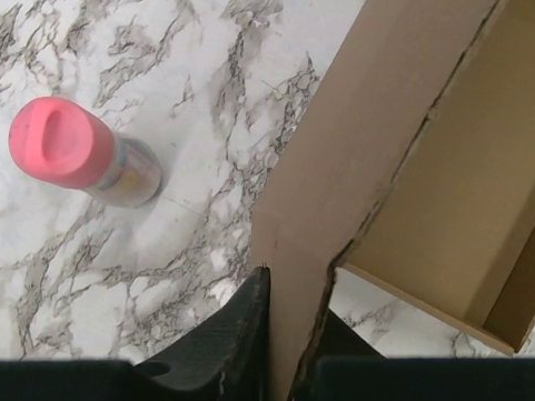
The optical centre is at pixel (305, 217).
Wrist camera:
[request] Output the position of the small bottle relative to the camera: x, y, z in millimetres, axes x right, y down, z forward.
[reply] (-114, -32, 232)
